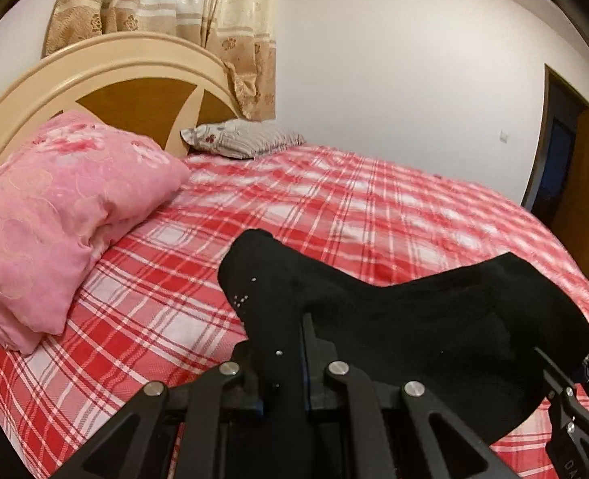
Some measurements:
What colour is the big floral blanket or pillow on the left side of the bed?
Pink
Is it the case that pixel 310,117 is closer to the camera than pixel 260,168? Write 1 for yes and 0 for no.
0
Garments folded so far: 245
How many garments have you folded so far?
245 garments
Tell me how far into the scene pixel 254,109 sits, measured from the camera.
1246 mm.
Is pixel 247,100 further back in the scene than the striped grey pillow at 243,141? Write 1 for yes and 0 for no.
1
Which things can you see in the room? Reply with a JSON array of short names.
["bed", "checked bedsheet", "floral bedding", "striped pillow", "headboard", "curtain", "wall", "doorway", "cloth"]
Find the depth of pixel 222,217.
458 mm.
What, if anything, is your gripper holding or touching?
It is holding a piece of black fabric.
